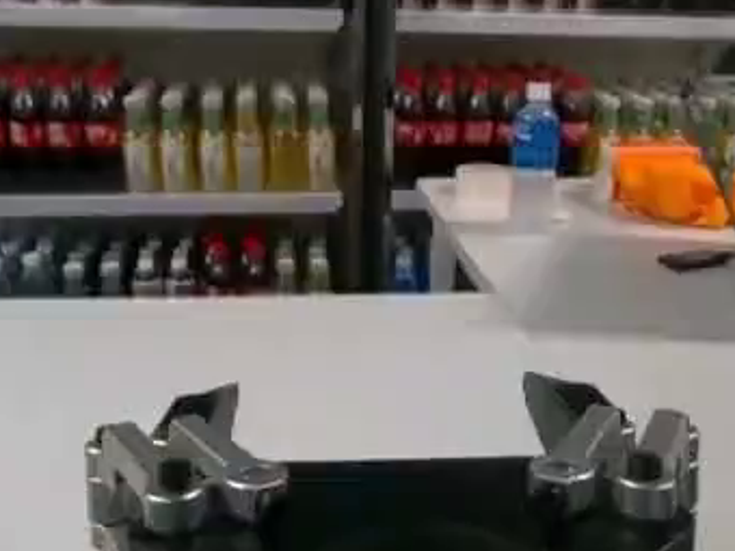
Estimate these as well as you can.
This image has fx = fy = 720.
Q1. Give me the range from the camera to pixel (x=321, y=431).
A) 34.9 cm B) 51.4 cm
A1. B

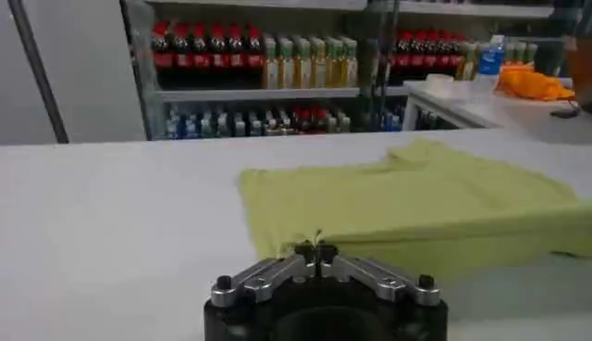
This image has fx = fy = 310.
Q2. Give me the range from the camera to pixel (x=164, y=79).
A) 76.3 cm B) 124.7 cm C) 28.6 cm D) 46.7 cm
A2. B

